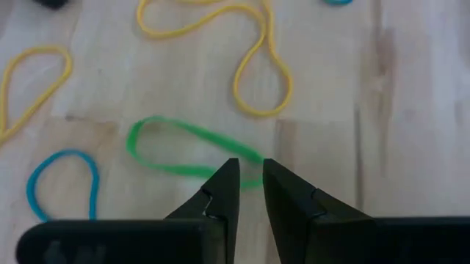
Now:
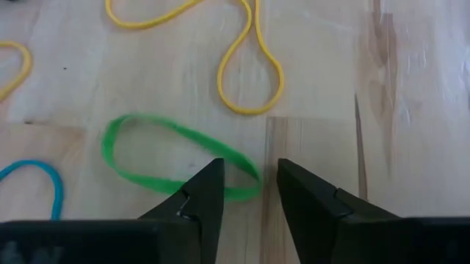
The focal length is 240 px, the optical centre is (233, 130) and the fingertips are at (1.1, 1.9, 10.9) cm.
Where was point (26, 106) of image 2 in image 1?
[67, 103]
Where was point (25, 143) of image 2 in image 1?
[66, 135]
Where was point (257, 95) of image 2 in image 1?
[268, 99]
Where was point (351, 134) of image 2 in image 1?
[349, 136]
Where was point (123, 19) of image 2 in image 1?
[152, 29]
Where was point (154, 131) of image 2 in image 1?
[173, 131]
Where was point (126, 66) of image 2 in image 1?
[154, 70]
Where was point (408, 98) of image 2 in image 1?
[403, 106]
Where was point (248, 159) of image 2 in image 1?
[259, 155]
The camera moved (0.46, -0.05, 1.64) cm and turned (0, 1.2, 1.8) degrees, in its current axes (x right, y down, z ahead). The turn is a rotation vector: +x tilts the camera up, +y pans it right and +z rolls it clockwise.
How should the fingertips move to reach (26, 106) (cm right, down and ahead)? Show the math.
Match in image 1: (67, 103)
Lens distortion: small
Corrected for the turn = (67, 103) rotated by (0, -1.2, -1.8) degrees = (59, 108)
Parallax in x = 59 − 26 = 33 px
Pixels from centre = 59 − 233 = -174 px
Depth = (focal length × move right − pixels from centre × move ahead) / parallax = (240 × 0.46 − (-174) × 1.64) / 33 = (110.4 − (-285.36)) / 33 = 395.76 / 33 = 12.0 cm
Right of the camera ≈ -10.5 cm
Down from the camera ≈ -1.2 cm
Offset = (right, down, depth) − fingertips = (-10.5, -1.2, 12.0) − (1.1, 1.9, 10.9) = (-11.6, -3.1, 1.1) cm
Between the fingers? no
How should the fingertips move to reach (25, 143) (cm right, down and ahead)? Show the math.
Match in image 1: (66, 135)
Lens distortion: small
Corrected for the turn = (66, 135) rotated by (0, -1.2, -1.8) degrees = (59, 140)
Parallax in x = 59 − 25 = 34 px
Pixels from centre = 59 − 233 = -174 px
Depth = (focal length × move right − pixels from centre × move ahead) / parallax = (240 × 0.46 − (-174) × 1.64) / 34 = (110.4 − (-285.36)) / 34 = 395.76 / 34 = 11.6 cm
Right of the camera = (x − centre x) × depth / focal length = (25 − 233) × 11.6 / 240 = -10.1 cm
Down from the camera = (y − centre y) × depth / focal length = (143 − 130) × 11.6 / 240 = 0.6 cm
Offset = (right, down, depth) − fingertips = (-10.1, 0.6, 11.6) − (1.1, 1.9, 10.9) = (-11.2, -1.3, 0.7) cm
Between the fingers? no
